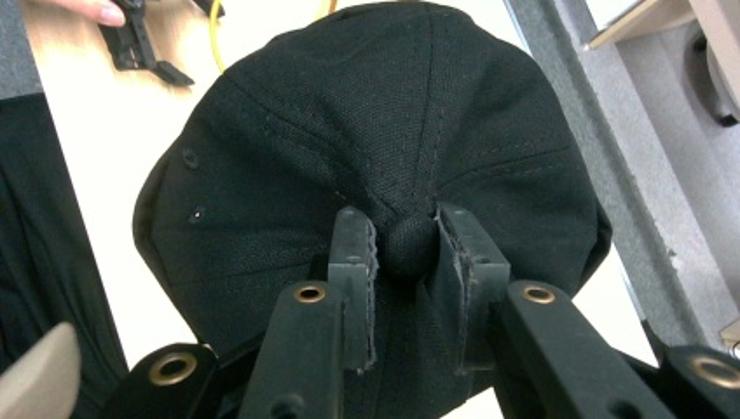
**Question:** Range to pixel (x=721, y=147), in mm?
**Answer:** Maybe 1533 millimeters.

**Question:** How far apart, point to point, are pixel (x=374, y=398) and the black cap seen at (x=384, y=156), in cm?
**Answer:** They're about 7 centimeters apart.

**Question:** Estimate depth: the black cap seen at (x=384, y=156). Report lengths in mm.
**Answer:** Roughly 106 millimeters from the viewpoint.

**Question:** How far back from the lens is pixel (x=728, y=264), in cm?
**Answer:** Pixel (x=728, y=264) sits about 142 centimeters away.

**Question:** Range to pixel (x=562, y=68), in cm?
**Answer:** Looks like 139 centimeters.

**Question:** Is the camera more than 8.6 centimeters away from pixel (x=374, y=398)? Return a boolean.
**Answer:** True

